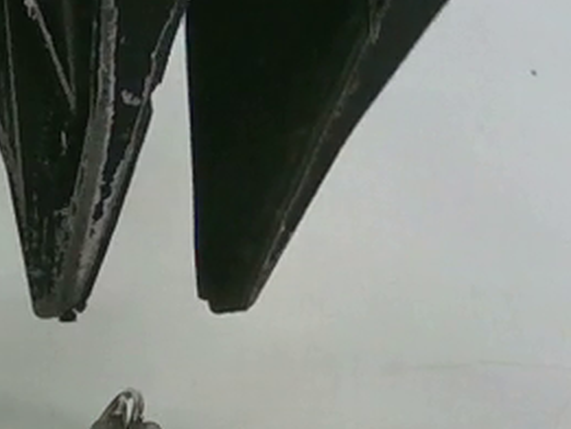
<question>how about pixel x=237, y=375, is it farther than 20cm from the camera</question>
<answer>Yep.</answer>
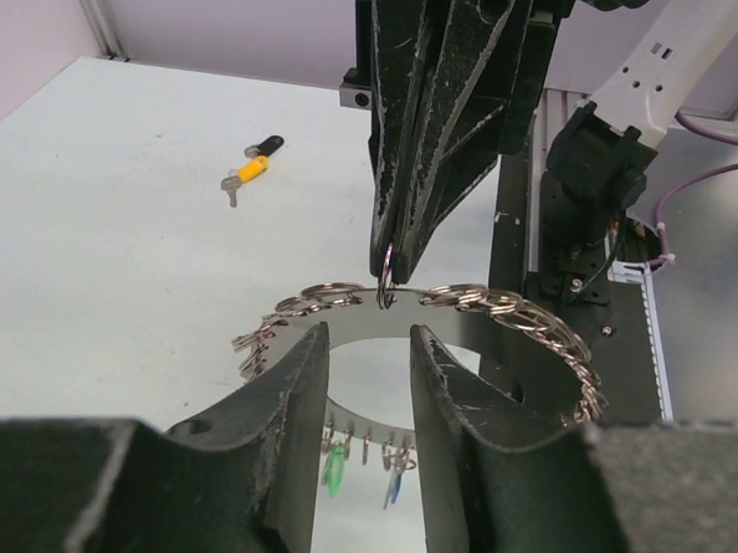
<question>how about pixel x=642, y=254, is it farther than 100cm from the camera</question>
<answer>Nope.</answer>
